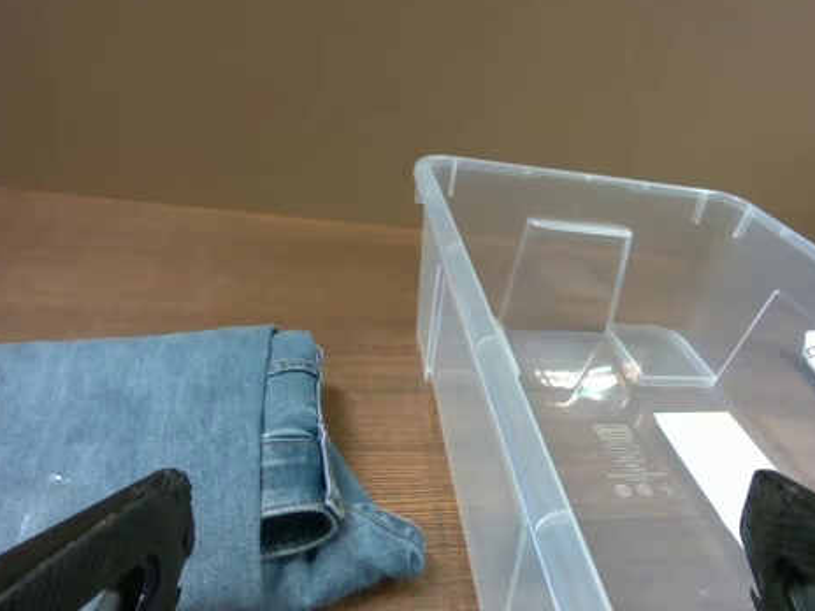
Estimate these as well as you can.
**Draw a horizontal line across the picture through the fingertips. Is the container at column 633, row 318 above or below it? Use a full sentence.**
In the picture, the container at column 633, row 318 is above the fingertips.

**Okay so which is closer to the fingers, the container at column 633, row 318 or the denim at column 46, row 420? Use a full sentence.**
Out of the container at column 633, row 318 and the denim at column 46, row 420, the TCP is closer to the denim.

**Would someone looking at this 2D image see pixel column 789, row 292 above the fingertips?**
Yes.

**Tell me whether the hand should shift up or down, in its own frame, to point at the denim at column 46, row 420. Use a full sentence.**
To aim directly at the denim at column 46, row 420, the end effector must shift, in its own frame, down.

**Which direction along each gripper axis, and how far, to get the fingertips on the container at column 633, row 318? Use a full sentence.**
Measured from the fingertips in the end effector's frame, the container at column 633, row 318 lies 5.5 inches to the right, 6.5 inches down and 14.5 inches forward.

